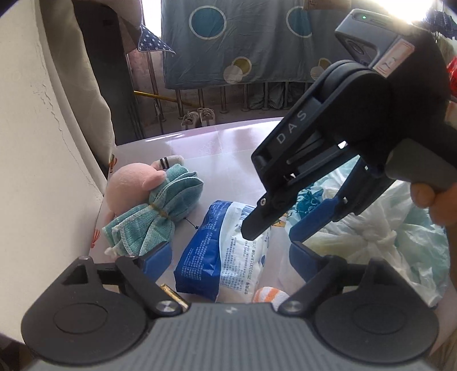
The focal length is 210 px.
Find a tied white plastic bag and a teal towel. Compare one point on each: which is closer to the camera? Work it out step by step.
Tied white plastic bag: pixel (394, 231), depth ≈ 15.1 cm
Teal towel: pixel (137, 231), depth ≈ 23.0 cm
Compare the depths: 15.1 < 23.0
Closer to the camera: tied white plastic bag
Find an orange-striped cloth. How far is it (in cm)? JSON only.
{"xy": [272, 295], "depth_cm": 16.6}
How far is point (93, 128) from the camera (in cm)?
33.0
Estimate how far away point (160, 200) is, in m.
0.248
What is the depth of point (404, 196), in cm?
16.1
